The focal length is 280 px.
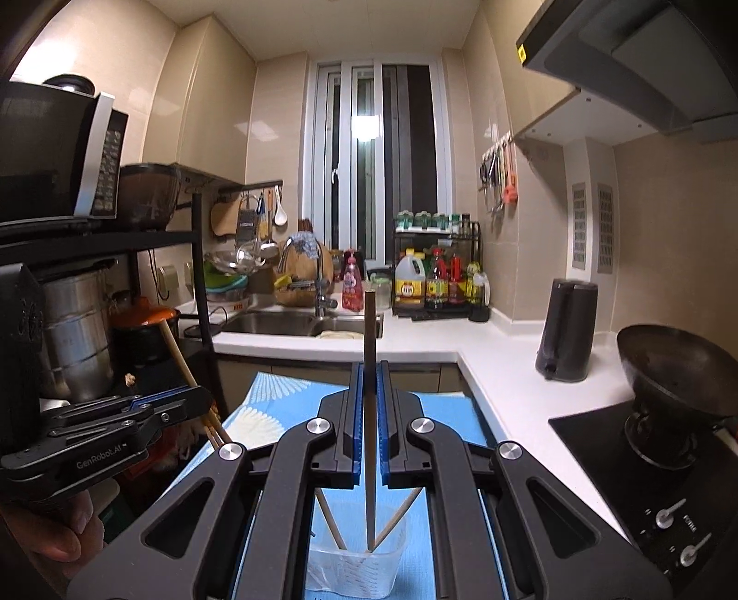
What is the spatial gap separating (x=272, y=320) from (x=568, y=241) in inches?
50.23

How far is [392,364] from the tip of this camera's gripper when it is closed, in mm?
728

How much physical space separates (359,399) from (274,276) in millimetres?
1360

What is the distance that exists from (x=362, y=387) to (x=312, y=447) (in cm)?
4.0

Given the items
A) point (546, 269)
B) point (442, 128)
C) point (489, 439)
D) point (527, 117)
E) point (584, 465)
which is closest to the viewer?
point (584, 465)

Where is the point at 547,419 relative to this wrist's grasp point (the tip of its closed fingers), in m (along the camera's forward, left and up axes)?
(0.306, -0.345, -0.189)

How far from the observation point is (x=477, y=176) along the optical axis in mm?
1216

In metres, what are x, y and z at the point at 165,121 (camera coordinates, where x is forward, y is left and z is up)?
(0.703, 0.775, 0.695)

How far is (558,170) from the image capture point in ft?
2.50

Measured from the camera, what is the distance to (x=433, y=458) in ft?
0.22

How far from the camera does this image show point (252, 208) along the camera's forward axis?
52.51 inches

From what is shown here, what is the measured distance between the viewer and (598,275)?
0.70m

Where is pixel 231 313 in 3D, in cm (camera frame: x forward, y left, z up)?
(121.4, 63.9, -4.7)

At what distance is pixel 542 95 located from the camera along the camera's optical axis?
502mm

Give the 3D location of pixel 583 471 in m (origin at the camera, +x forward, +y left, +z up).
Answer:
(0.281, -0.330, -0.258)

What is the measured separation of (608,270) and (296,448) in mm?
1041

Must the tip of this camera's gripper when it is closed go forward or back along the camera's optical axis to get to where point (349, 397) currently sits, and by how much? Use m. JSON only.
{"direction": "back", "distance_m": 0.032}

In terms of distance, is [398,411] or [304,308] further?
[304,308]

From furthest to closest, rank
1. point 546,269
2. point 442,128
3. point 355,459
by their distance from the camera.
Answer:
point 442,128 → point 546,269 → point 355,459

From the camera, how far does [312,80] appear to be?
4.021 feet

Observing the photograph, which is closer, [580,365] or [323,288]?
[580,365]

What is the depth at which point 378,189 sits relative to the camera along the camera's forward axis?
1383 millimetres

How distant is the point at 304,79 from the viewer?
1.20 m

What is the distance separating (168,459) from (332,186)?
144.2cm

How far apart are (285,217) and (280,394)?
981 mm

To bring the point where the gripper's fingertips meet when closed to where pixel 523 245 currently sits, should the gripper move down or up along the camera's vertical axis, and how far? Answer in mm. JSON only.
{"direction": "up", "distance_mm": 230}

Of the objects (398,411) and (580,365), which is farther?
(580,365)
